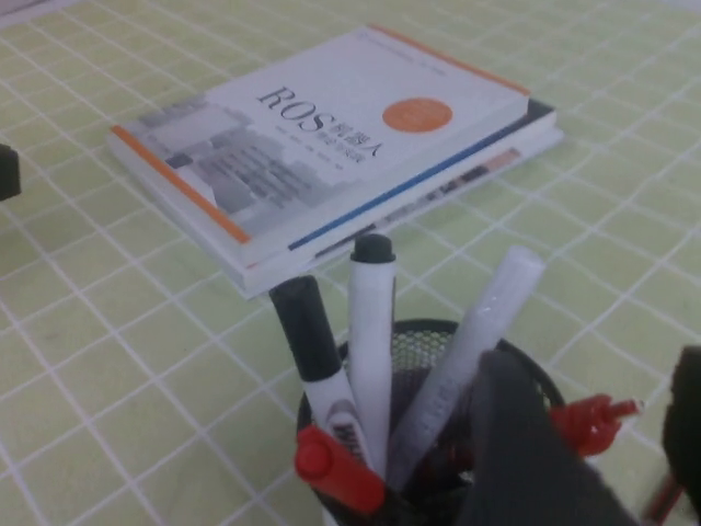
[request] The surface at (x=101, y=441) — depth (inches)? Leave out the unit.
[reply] 13.3
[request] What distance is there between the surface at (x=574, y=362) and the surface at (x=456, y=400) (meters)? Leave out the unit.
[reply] 0.151
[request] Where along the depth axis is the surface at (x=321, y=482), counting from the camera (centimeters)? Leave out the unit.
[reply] 17.7
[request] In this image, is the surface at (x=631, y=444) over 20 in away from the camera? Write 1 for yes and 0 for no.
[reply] 0
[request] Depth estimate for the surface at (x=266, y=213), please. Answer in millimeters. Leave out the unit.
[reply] 417
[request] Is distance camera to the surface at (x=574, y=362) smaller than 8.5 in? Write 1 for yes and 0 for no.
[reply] 0
